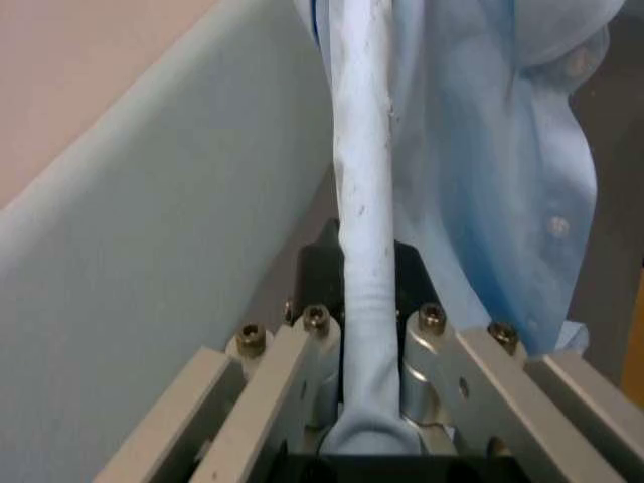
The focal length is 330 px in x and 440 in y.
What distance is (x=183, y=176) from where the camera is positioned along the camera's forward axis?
64.0 cm

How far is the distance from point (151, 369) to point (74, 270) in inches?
7.58

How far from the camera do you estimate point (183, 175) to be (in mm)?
640

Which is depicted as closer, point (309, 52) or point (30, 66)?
point (30, 66)

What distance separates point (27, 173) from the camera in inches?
19.46

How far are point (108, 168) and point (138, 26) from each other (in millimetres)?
204

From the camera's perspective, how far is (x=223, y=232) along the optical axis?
2.313ft

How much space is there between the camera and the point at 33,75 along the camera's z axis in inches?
19.35

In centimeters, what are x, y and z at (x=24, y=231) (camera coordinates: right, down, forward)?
(-44.3, -1.2, 48.6)

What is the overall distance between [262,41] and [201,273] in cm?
40.7

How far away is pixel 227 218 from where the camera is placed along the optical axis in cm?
71.1

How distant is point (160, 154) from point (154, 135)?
1.07 inches

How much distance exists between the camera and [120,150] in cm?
56.0

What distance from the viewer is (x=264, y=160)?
764 mm

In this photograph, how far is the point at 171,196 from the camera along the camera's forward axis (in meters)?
0.625

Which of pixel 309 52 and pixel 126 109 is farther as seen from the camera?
pixel 309 52

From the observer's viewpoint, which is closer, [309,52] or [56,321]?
[56,321]

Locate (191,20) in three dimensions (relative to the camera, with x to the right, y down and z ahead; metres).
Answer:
(-0.256, -0.334, 0.650)

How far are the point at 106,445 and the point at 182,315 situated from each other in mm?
209

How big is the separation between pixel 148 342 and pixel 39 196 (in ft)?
0.827

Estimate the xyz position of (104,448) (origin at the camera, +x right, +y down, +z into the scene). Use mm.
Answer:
(-384, 275, 577)
